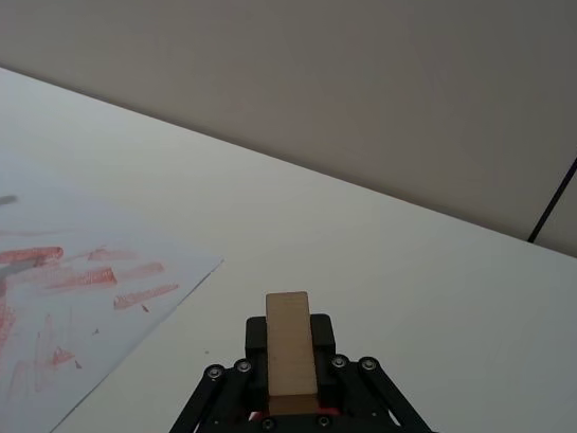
In this image, the depth of the stamp near (287, 349) is roughly 0.150 m.
The distance from the camera to the surface at (128, 61) is 0.464 m.
From the stamp near (287, 349) to the surface at (382, 295) it is 0.160 m.
